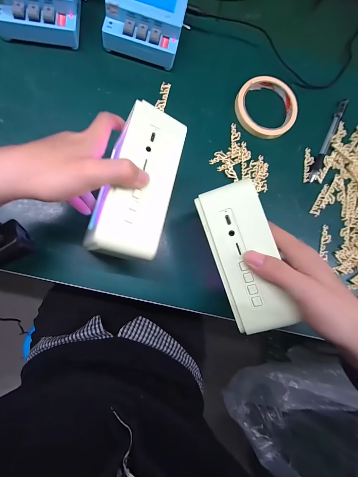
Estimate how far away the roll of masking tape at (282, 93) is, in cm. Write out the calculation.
Edge pixels: (234, 107), (298, 107)
Physical size across the line of sight ≈ 9.5 cm
Size in the image = 298 − 234 = 64 px
Focal length ≈ 220 px
Distance from the camera = focal length × physical size ÷ size in the image = 220 × 9.5 ÷ 64 = 32.7 cm
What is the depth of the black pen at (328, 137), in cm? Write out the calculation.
Edge pixels: (346, 99), (309, 182)
Physical size across the line of sight ≈ 14.0 cm
Size in the image = √((346 − 309)² + (182 − 99)²) = 91 px
Distance from the camera = focal length × physical size ÷ size in the image = 220 × 14.0 ÷ 91 = 33.8 cm
